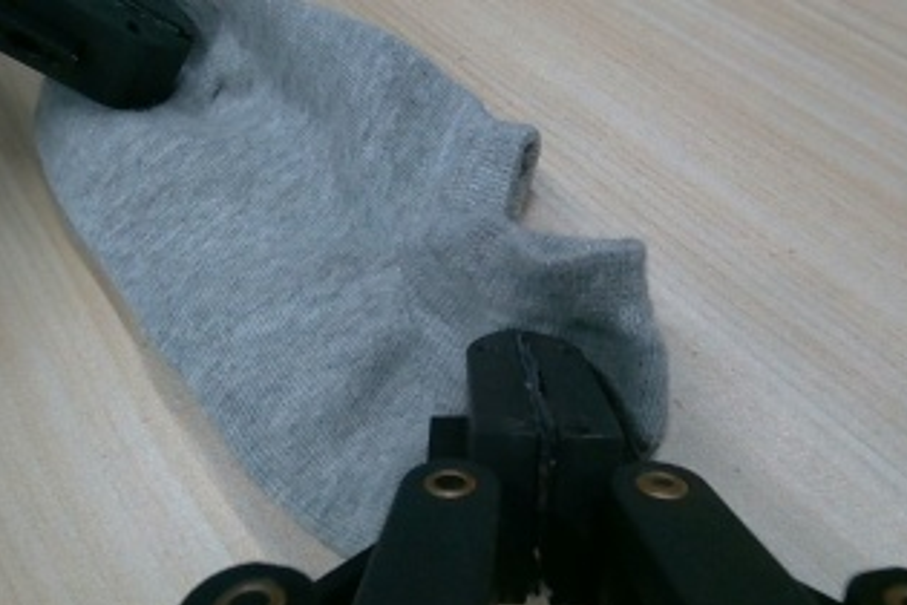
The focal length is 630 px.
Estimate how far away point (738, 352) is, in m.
0.119
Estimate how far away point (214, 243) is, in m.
0.124
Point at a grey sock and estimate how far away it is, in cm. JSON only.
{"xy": [295, 205], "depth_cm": 13.0}
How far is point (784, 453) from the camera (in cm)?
11.1
